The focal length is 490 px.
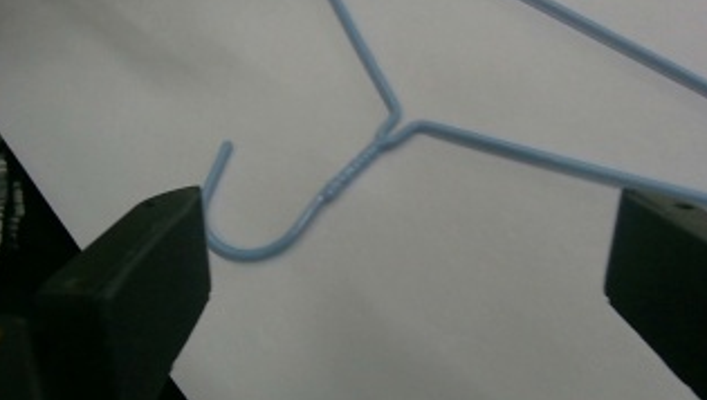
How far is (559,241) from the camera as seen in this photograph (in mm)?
187

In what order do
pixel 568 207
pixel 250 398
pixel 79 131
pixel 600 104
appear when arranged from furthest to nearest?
pixel 79 131
pixel 600 104
pixel 568 207
pixel 250 398

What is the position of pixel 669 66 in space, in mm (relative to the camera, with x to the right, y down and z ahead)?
(146, -62, 221)

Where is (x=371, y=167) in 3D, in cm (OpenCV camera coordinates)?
(0.8, -1.4, 21.1)

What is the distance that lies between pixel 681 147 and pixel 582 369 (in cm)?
10.5

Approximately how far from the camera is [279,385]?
6.87 inches

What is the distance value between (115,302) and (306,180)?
5.89 inches

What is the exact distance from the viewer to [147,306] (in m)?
0.073

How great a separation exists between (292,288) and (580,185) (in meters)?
0.123

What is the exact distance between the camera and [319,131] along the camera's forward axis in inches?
8.78

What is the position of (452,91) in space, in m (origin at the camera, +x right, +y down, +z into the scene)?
(0.046, -0.051, 0.227)

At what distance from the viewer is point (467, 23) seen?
9.65 inches

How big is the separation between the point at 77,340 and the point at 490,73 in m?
0.209

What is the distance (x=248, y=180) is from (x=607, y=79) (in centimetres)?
17.0

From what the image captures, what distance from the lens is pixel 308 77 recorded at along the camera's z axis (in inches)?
9.39

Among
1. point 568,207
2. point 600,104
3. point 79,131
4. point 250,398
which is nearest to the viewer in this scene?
point 250,398

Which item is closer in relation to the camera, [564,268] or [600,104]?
[564,268]

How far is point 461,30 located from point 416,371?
0.543 ft

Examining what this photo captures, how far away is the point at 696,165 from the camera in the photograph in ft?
0.644

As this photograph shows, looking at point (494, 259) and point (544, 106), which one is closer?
point (494, 259)

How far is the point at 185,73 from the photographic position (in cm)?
24.8

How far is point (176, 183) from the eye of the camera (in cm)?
21.8
